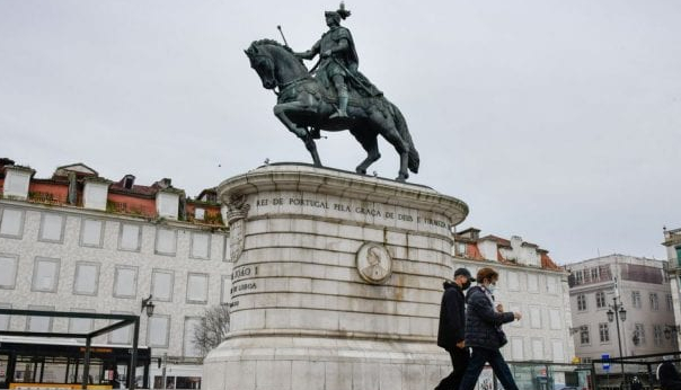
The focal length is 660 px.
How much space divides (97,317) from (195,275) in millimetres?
37631

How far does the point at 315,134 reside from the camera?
16.6 meters

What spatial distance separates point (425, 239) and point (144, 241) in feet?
107

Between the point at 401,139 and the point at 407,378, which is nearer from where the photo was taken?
the point at 407,378

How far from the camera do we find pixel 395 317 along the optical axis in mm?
14916

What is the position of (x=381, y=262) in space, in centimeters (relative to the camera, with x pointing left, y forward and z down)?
(-93, 1504, 152)

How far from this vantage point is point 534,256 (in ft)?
206

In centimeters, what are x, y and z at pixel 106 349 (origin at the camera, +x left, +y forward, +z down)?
(809, 2317, 536)

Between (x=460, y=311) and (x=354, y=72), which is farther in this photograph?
(x=354, y=72)

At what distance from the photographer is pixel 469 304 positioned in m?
9.02

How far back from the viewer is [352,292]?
47.8ft

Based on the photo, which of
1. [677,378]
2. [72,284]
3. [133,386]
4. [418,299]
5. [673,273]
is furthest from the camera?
[673,273]

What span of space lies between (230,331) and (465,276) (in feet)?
22.4

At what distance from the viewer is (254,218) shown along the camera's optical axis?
1488cm

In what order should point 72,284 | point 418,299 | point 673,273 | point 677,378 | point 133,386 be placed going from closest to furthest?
point 133,386 < point 677,378 < point 418,299 < point 72,284 < point 673,273

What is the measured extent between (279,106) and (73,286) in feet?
105

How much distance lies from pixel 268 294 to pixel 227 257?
33896mm

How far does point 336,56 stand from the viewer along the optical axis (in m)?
16.7

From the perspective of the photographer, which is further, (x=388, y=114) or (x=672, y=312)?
(x=672, y=312)

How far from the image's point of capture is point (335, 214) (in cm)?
1504

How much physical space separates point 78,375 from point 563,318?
1937 inches

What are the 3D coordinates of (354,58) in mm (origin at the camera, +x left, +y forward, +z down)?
(-363, 17015, -3513)

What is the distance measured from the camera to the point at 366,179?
15.3 m
